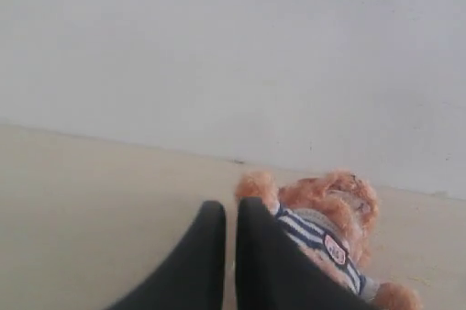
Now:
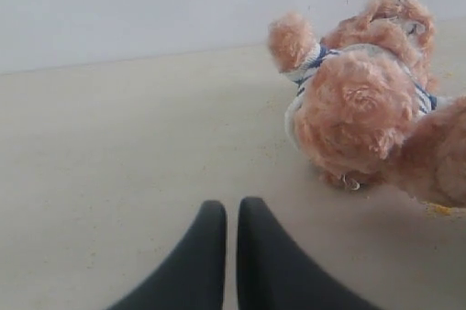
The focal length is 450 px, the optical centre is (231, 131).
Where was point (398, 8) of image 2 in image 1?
[352, 186]
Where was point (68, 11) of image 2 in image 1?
[59, 83]
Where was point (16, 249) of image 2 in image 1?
out of view
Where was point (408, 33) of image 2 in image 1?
[355, 210]
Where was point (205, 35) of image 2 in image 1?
[180, 139]
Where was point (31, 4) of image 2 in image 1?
[26, 67]
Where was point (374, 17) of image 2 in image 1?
[331, 186]
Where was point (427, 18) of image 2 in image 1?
[374, 202]
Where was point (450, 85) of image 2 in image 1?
[381, 259]
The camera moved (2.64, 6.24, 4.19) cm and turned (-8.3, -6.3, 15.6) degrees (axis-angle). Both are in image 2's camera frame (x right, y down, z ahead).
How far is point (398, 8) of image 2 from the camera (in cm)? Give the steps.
Same point in image 1: (352, 186)
Lens distortion: small
Corrected for the turn = (352, 186) rotated by (8.3, 6.3, -15.6) degrees = (408, 79)
Disparity in y = 79 - 8 = 71 px
Pixels from centre = 79 - 131 = -52 px
Depth = (focal length * move down - pixels from centre * move ahead) / disparity = (450 * 6.24 - (-52) * 4.19) / 71 = (2808 - (-217.88)) / 71 = 3025.88 / 71 = 42.6 cm
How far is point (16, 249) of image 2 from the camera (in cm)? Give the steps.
Same point in image 1: out of view, so can't triangulate
Depth by eye ≈ 38.5 cm
